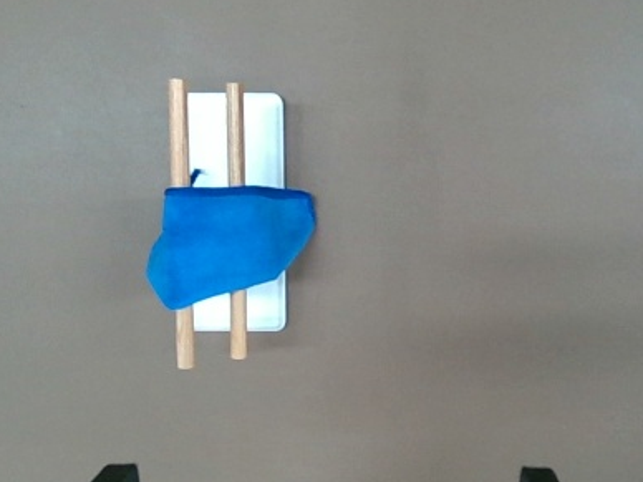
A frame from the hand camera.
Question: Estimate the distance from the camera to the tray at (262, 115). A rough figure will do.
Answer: The camera is 25 inches from the tray at (262, 115).

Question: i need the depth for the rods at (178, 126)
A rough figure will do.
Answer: That's 21 inches.

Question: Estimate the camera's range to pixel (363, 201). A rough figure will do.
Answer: It's about 26 inches away.

